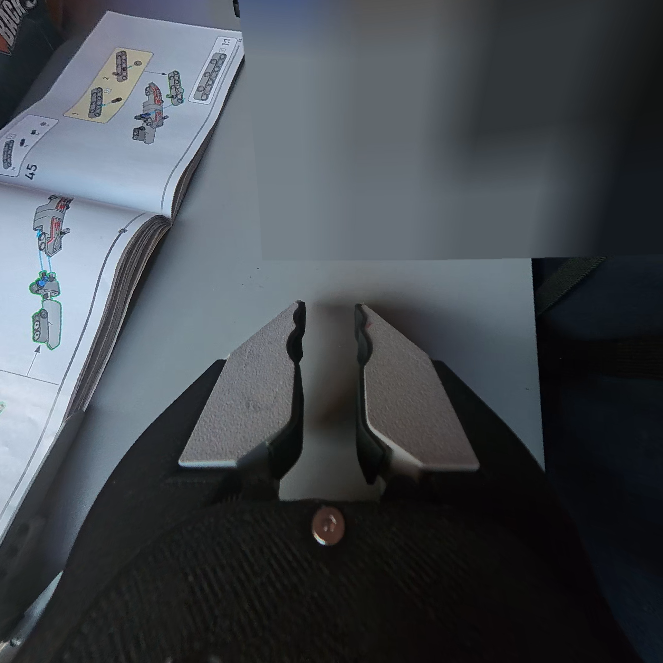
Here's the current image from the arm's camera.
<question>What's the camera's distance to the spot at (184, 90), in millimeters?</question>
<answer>Estimated at 214 millimeters.</answer>
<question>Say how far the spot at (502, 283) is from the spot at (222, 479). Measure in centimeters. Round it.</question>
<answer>I'd say 19 centimeters.</answer>
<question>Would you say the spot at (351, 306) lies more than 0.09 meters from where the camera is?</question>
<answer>Yes.</answer>
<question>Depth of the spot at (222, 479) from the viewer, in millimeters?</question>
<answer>Roughly 61 millimeters from the viewpoint.</answer>
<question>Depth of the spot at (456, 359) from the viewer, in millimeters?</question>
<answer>161 millimeters.</answer>
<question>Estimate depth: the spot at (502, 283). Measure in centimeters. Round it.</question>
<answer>About 18 centimeters.</answer>
